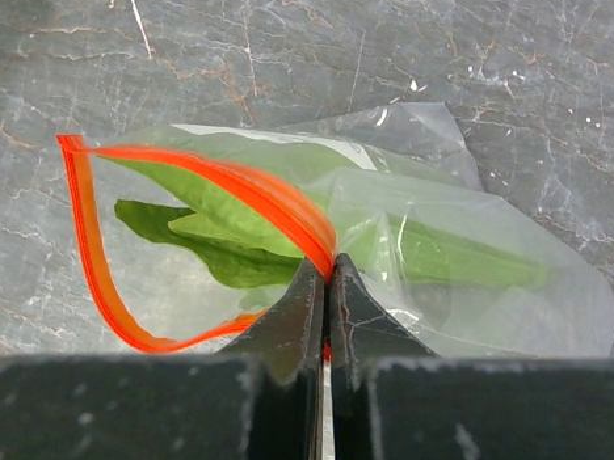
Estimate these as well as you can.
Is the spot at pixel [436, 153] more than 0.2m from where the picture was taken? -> Yep.
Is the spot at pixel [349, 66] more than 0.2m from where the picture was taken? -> Yep.
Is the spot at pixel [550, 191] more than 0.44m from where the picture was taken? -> Nope.
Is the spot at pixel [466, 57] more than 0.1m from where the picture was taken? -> Yep.
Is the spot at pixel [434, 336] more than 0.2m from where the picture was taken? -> Yep.
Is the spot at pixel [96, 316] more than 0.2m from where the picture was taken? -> Yep.
